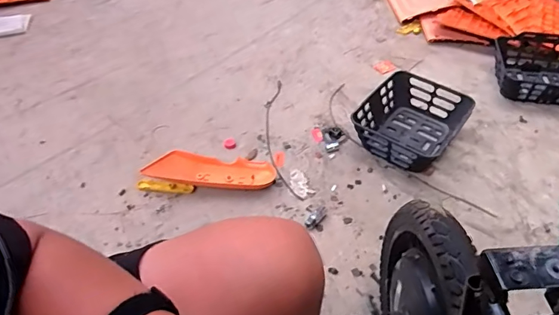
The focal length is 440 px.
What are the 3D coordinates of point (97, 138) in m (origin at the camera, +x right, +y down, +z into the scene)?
(-0.575, -0.061, 1.440)

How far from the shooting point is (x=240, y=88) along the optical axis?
63.16 inches

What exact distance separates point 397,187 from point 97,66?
3.940 ft

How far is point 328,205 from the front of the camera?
47.23 inches

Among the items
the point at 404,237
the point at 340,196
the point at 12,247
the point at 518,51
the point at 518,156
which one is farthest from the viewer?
the point at 518,51

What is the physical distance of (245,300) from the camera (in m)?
0.394

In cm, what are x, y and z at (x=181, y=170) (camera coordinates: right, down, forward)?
(-27.5, 3.7, 127.4)

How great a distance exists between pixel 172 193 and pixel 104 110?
47.5cm

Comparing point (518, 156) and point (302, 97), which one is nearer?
point (518, 156)

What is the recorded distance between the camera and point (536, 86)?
57.05 inches

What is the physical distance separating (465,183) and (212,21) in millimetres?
1290

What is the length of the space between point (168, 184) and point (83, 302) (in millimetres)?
935

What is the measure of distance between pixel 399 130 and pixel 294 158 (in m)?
0.372

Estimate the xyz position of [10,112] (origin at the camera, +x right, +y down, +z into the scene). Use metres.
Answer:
(-0.889, -0.149, 1.530)

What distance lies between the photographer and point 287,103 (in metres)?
1.540

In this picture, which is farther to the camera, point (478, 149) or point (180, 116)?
point (180, 116)

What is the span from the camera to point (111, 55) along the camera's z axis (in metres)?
1.758

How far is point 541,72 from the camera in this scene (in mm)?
1659

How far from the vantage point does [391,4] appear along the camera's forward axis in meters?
2.060

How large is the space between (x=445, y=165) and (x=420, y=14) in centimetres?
95.0

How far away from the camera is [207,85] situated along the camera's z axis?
1.616 meters

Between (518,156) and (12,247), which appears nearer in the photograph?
(12,247)

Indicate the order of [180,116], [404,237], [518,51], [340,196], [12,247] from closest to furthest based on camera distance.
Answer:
[12,247] < [404,237] < [340,196] < [180,116] < [518,51]
